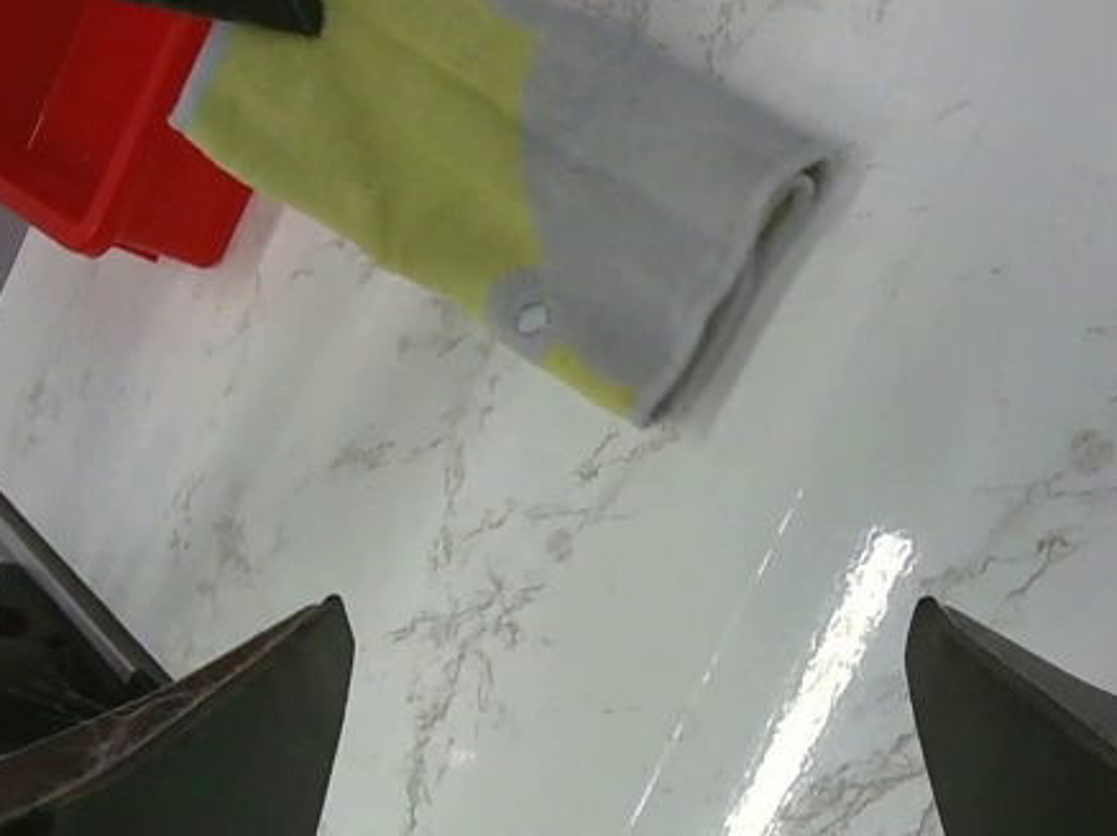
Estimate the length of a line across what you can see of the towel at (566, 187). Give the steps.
Actual span ≈ 19.5 cm
Edge pixels: (320, 39), (749, 297)
Apparent span = √((749 - 320)² + (297 - 39)²) = 501 px
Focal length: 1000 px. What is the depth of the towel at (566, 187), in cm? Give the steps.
Depth = focal length × actual span / apparent span = 1000 × 19.5 / 501 = 38.9 cm
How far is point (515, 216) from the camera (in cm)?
40.3
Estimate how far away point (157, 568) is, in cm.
52.7
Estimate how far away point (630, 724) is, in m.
0.36
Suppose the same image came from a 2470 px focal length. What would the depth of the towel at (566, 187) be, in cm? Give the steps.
Depth = focal length × actual span / apparent span = 2470 × 19.5 / 501 = 96.1 cm
